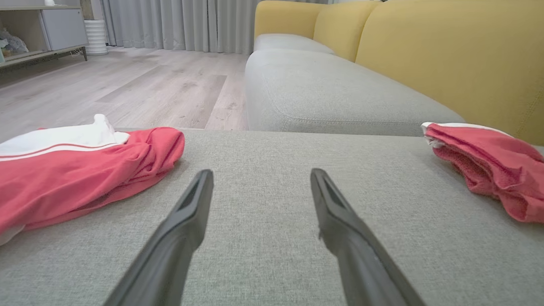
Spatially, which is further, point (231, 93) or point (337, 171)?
point (231, 93)

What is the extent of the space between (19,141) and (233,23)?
3.45 metres

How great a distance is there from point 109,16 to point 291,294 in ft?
13.20

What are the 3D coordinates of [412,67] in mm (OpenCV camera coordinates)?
(560, -343, 999)

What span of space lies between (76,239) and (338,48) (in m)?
1.94

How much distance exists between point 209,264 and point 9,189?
0.573 ft

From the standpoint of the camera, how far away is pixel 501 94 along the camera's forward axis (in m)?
0.64

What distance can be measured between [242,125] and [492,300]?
1.20m

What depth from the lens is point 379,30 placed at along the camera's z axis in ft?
4.24

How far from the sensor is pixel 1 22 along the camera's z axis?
172.9 cm

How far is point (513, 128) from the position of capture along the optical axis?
0.61 m

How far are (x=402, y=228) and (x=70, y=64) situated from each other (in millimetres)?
2931

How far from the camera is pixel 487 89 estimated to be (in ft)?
2.20

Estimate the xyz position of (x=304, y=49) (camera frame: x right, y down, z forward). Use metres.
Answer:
(0.225, -0.719, 1.719)

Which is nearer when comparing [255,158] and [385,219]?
[385,219]

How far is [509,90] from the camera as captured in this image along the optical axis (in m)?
0.62

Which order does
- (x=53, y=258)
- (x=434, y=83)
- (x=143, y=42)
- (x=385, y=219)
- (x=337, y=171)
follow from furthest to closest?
(x=143, y=42), (x=434, y=83), (x=337, y=171), (x=385, y=219), (x=53, y=258)

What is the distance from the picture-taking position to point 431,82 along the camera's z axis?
88.7 centimetres

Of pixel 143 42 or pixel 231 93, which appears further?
pixel 143 42

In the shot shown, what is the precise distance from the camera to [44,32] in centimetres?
180.1

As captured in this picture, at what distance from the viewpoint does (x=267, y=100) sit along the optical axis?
0.71m

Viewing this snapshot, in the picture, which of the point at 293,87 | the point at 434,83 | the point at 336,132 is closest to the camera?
the point at 336,132

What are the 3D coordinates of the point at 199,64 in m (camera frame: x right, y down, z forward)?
(-0.766, -0.938, 2.582)
